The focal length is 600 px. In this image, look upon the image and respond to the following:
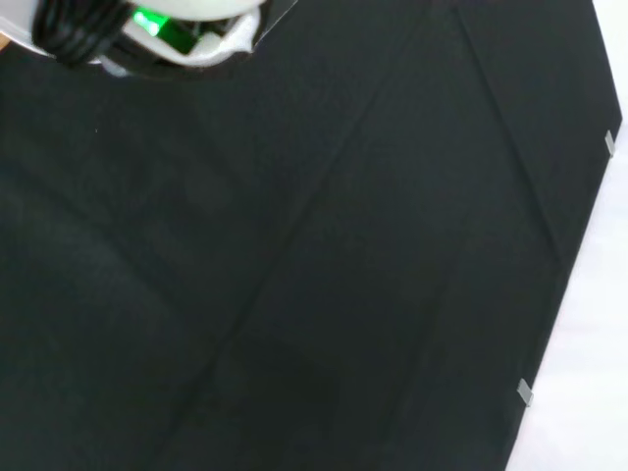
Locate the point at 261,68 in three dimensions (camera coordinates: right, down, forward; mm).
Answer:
(-38, -117, 416)

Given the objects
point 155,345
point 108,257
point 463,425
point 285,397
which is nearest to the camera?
point 108,257

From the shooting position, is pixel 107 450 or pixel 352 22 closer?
pixel 107 450

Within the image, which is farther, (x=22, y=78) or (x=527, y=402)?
(x=527, y=402)

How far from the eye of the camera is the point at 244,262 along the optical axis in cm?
41.7

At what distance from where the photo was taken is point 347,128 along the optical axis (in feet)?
1.601

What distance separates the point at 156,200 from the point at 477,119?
401 millimetres

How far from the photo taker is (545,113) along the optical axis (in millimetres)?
768

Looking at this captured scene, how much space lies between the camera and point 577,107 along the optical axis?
84.5 cm

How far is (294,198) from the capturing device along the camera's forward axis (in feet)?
1.473

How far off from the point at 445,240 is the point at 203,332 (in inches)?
12.04

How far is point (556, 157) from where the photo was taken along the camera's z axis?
2.638ft

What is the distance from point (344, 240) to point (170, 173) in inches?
6.90

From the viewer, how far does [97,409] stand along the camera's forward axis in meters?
0.343

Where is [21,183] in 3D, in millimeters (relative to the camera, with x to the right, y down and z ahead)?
(-149, -27, 305)

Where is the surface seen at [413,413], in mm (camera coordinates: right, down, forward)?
(94, 173, 587)

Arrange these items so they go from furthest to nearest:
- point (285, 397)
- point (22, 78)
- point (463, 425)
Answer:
1. point (463, 425)
2. point (285, 397)
3. point (22, 78)

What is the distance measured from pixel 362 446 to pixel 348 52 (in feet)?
1.103

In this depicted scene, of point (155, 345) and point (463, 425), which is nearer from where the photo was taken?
point (155, 345)

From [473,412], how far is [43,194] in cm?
52.9

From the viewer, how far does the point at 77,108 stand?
0.324m

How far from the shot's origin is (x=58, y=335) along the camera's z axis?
1.063 feet

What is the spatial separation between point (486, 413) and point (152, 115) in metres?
0.531
